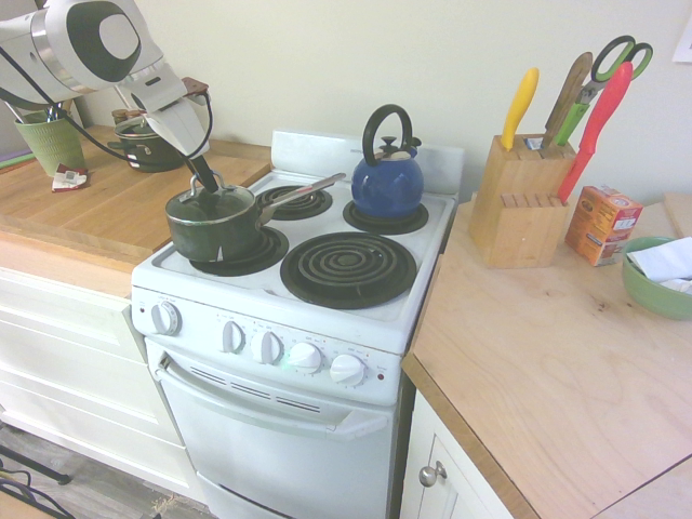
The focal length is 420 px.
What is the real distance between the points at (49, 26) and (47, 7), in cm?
3.1
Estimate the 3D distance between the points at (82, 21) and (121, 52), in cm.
4.8
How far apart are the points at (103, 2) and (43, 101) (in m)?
0.145
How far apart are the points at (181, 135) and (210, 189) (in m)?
0.151
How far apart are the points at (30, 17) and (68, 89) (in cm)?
7.8
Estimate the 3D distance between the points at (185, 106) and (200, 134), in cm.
4.2
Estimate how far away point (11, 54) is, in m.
0.479
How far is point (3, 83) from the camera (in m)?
0.496
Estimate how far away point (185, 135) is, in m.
0.596
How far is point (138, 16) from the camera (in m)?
0.562
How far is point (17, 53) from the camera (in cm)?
47.7
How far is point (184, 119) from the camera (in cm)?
58.8
